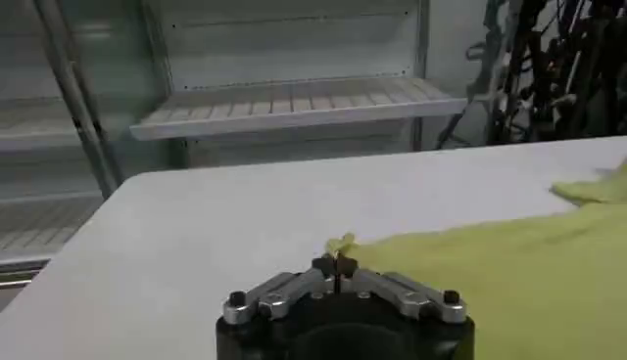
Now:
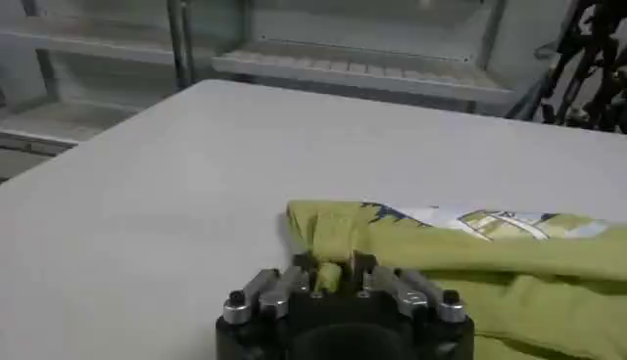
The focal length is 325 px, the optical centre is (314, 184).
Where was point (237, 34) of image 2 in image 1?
[154, 90]
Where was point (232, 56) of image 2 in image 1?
[154, 120]
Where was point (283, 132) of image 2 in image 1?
[269, 250]
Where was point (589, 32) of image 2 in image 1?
[512, 29]
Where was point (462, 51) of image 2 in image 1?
[398, 63]
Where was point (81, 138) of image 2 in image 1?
out of view
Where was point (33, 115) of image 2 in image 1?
out of view
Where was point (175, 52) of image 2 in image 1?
[79, 128]
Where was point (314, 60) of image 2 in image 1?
[251, 103]
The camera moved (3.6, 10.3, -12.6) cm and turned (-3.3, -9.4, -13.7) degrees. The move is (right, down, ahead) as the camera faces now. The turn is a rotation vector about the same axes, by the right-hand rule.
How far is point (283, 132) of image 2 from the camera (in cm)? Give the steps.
Match in image 1: (269, 250)
Lens distortion: small
With the camera's turn undone = (269, 250) rotated by (3.3, 9.4, 13.7) degrees = (310, 224)
Shift in y = 224 - 132 = 92 px
Pixels from centre = 224 - 184 = 40 px
Depth = (focal length * move down - pixels from centre * move ahead) / shift = (325 * 10.3 - 40 * (-12.6)) / 92 = (3347.5 - (-504)) / 92 = 3851.5 / 92 = 41.9 cm
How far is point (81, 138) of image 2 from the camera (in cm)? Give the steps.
Match in image 1: out of view, so can't triangulate
Depth by eye ~ 122.4 cm
